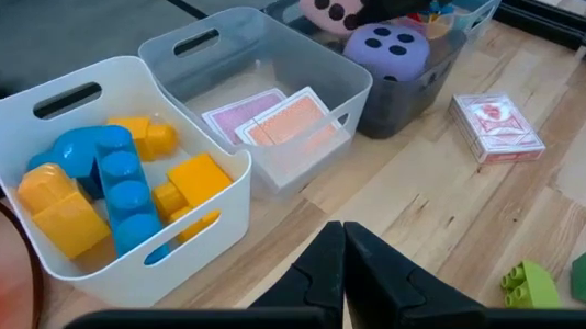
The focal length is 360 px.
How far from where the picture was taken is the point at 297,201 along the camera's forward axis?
0.327 metres

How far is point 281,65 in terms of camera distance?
17.39 inches

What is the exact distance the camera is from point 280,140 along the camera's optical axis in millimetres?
321

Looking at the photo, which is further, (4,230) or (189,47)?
(189,47)

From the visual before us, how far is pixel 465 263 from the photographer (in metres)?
0.283

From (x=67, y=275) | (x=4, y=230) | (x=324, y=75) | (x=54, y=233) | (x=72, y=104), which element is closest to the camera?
(x=67, y=275)

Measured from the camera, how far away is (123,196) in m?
0.255

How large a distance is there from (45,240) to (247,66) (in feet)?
0.974

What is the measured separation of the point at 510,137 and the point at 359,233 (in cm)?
33.5

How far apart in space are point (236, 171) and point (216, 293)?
0.095 meters

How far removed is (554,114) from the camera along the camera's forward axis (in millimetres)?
406

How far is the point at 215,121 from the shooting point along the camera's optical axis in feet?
1.187

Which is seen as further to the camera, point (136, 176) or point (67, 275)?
point (136, 176)

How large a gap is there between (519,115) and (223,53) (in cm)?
34.0

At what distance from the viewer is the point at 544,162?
355mm

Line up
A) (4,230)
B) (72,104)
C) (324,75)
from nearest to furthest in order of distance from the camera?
(4,230), (72,104), (324,75)

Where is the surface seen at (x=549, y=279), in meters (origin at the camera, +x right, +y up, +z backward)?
(0.184, -0.082, -0.240)

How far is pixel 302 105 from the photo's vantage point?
0.342 m

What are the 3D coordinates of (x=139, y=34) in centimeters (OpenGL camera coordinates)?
(-89.3, 76.1, -215.2)

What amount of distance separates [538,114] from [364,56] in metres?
0.237

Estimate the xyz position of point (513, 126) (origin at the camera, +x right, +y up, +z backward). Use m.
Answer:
(0.234, 0.040, -0.364)

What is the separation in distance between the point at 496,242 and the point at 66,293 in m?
0.350

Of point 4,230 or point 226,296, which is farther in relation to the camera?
point 4,230
